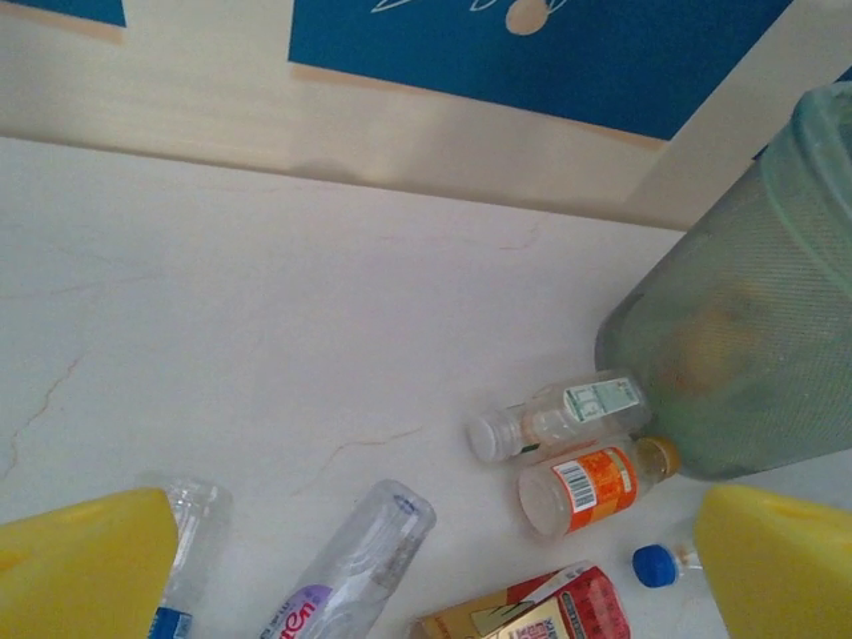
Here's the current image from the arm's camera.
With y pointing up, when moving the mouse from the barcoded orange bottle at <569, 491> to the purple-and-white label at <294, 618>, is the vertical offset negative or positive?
negative
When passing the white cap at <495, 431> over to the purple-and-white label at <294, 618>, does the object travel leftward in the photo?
yes
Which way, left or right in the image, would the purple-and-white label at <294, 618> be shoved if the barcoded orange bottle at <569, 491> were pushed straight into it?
left
